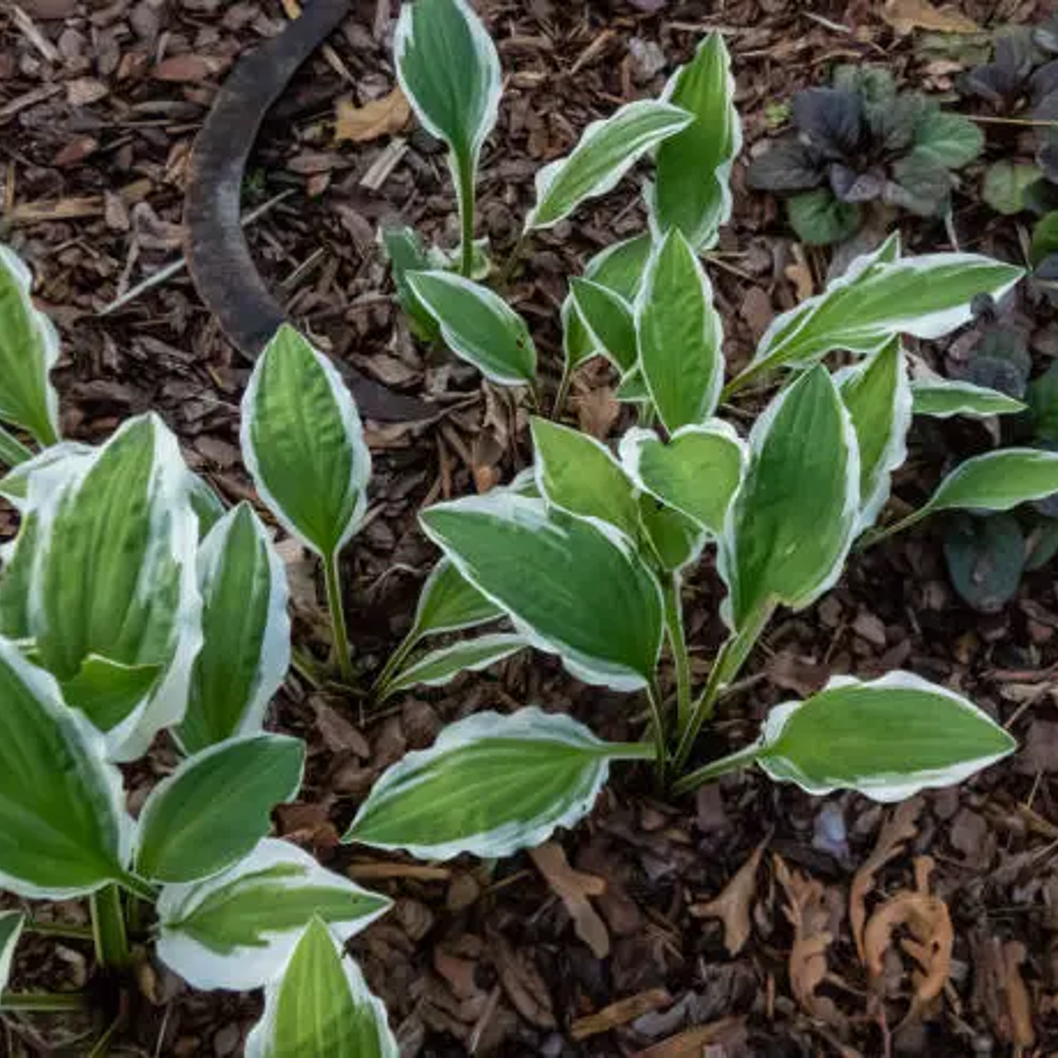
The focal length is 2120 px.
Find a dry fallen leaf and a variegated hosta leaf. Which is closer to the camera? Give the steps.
Dry fallen leaf: at (734, 904), depth ≈ 99.7 cm
Variegated hosta leaf: at (107, 582), depth ≈ 82.1 cm
Depths: 82.1 < 99.7
Closer to the camera: variegated hosta leaf
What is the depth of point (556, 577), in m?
0.908
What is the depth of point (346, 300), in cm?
118.6
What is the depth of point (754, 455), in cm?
88.8
